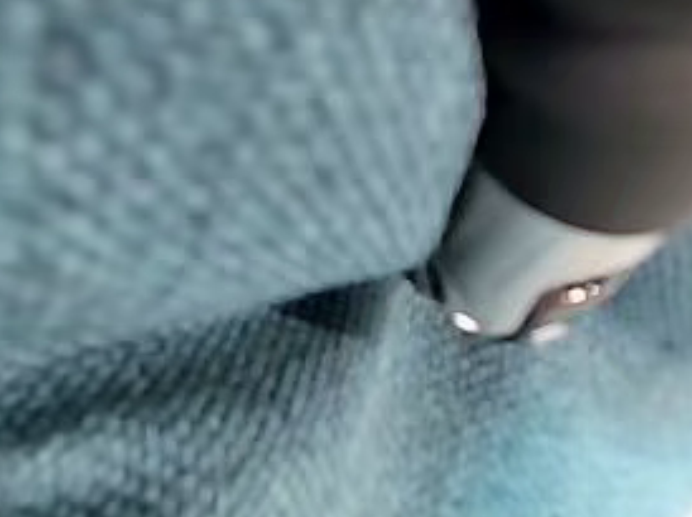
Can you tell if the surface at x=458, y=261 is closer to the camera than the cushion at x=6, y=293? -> no
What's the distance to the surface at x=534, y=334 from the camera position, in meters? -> ~0.094 m
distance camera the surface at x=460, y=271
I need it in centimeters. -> ~8.4 cm
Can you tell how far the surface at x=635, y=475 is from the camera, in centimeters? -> ~12.5 cm
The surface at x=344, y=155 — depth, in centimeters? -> ~6.4 cm
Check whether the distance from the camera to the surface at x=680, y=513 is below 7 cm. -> no
